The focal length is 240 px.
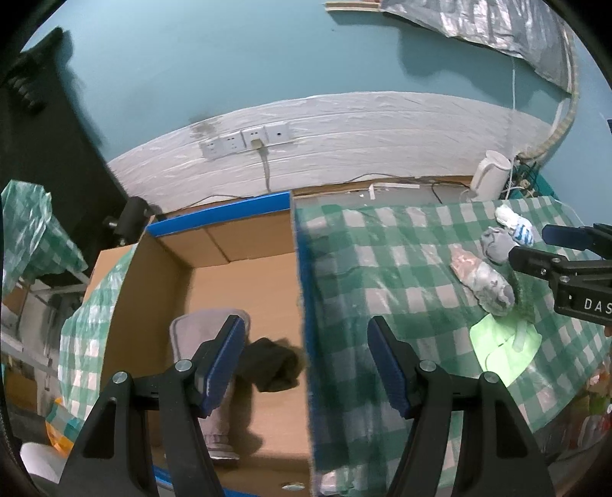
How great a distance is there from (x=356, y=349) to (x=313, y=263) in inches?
5.28

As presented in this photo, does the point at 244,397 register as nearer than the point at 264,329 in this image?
Yes

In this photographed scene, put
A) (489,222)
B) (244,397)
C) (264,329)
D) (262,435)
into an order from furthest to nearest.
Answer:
(489,222) → (264,329) → (244,397) → (262,435)

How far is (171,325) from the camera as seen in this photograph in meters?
0.276

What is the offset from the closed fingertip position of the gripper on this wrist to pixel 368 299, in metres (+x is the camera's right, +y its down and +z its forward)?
(0.078, 0.016, 0.142)

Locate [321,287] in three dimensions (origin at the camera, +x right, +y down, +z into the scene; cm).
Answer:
(2.2, 3.8, 29.8)

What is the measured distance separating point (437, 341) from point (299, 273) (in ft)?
0.649

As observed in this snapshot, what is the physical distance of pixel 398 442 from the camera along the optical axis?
175 mm

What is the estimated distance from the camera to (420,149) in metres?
0.775

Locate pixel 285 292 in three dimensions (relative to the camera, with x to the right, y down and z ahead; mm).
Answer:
(-26, 47, 316)

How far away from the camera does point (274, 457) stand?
190mm

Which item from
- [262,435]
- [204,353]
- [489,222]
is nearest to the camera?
[204,353]

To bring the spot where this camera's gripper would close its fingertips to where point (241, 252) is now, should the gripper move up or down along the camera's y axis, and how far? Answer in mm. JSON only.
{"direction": "up", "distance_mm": 43}

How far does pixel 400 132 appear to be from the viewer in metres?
0.723

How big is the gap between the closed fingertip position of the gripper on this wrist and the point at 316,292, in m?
0.167

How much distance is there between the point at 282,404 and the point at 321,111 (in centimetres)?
79.3

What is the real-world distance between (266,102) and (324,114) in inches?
7.76

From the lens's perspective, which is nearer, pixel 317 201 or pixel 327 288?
pixel 327 288

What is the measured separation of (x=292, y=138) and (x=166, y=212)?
2.353 ft

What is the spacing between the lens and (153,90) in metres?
0.523

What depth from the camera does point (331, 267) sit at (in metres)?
0.311

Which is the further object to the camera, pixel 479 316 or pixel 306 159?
pixel 306 159

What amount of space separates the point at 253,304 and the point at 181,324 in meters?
0.108

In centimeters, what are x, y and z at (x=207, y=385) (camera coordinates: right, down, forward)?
(-3.3, 4.3, 6.6)

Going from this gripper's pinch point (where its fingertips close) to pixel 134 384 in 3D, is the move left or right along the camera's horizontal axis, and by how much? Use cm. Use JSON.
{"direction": "left", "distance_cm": 6.3}

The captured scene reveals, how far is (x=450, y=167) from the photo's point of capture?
83.1cm

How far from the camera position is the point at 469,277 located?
0.866 feet
